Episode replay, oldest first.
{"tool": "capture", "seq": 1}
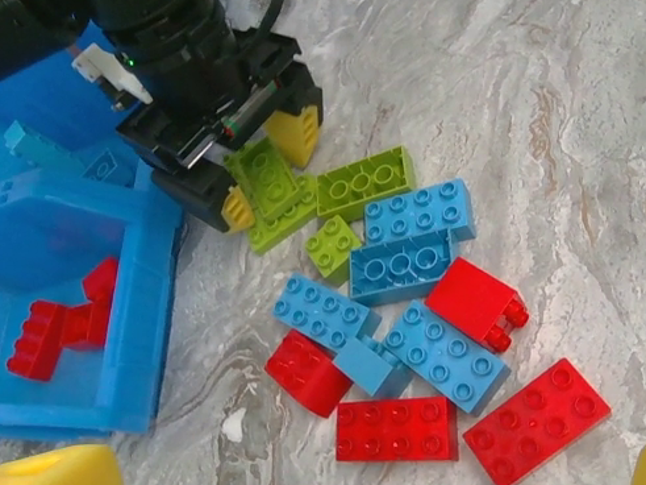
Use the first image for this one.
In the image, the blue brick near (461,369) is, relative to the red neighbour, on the left.
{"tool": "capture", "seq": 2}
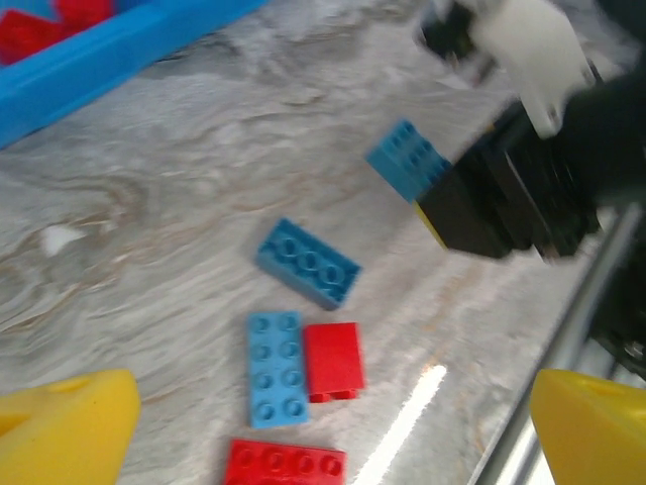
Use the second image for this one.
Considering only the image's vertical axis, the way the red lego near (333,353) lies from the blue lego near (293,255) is down.
